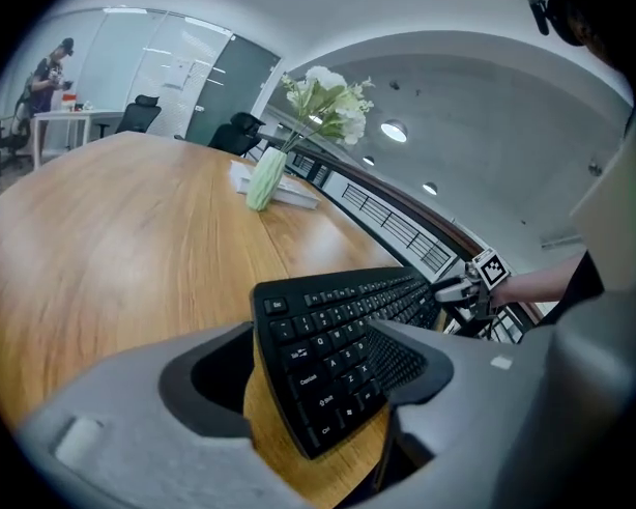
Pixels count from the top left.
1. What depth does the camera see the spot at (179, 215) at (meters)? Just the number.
0.183
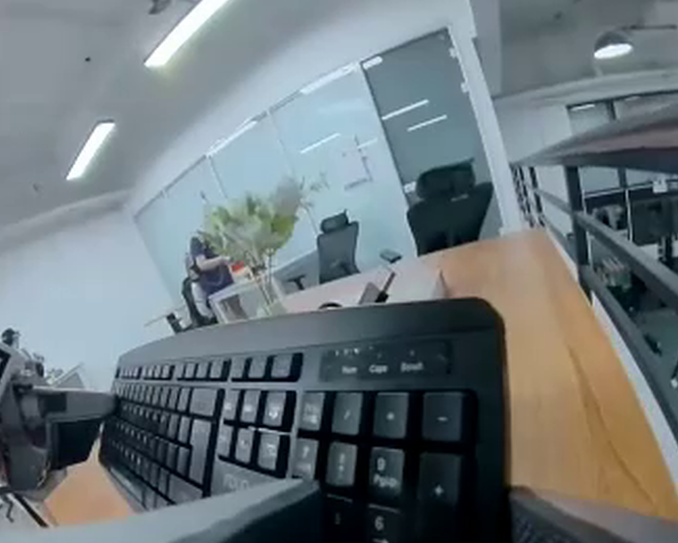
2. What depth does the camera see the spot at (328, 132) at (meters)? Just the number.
3.437
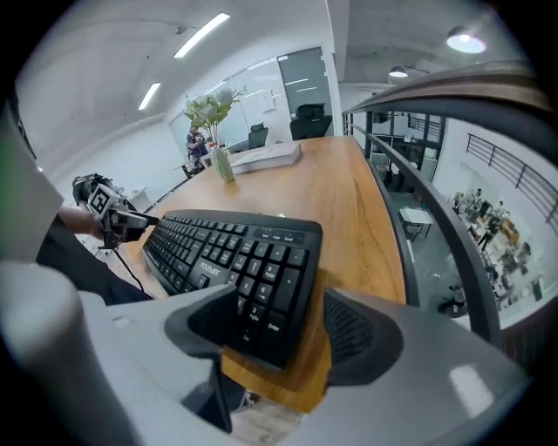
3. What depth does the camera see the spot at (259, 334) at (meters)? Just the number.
0.089
